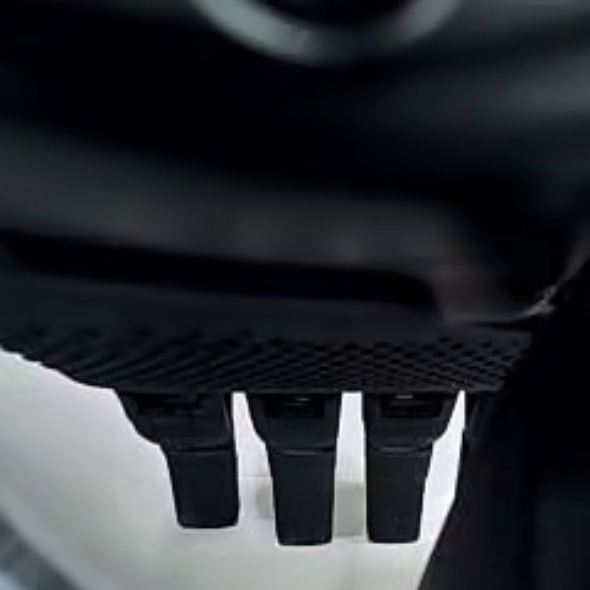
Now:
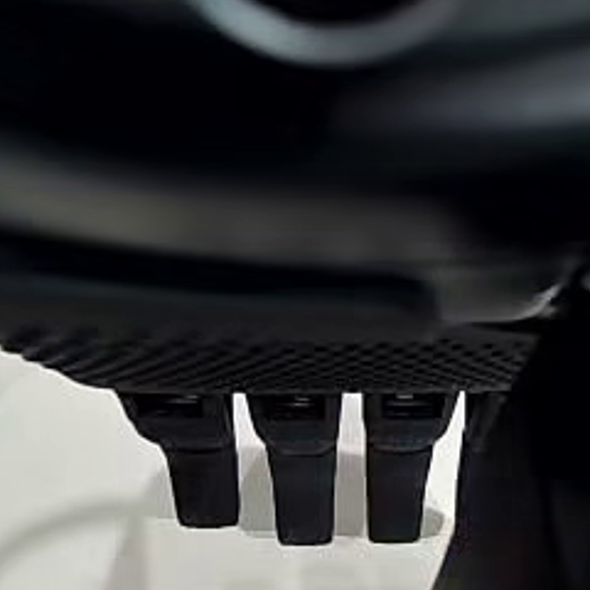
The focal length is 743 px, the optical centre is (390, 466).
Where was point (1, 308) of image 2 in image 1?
on the gripper
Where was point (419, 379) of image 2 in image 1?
on the gripper
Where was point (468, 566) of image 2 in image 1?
on the gripper
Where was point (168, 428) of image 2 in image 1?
on the gripper
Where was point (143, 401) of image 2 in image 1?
on the gripper
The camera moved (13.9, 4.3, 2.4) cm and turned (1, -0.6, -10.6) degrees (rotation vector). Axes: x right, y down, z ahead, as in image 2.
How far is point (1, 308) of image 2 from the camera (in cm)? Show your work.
Same point in image 1: it moves with the camera, so can't triangulate
Depth ≈ 6.5 cm
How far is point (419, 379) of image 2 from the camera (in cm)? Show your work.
Same point in image 1: it moves with the camera, so can't triangulate
Depth ≈ 9.3 cm
